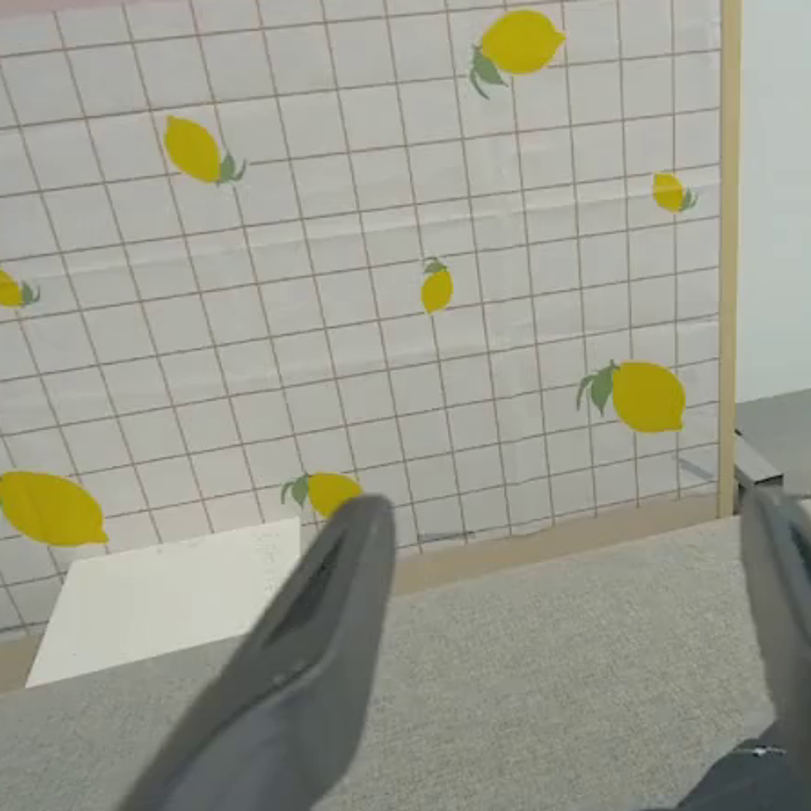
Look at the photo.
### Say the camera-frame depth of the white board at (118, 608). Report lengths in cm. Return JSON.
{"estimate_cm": 80.5}

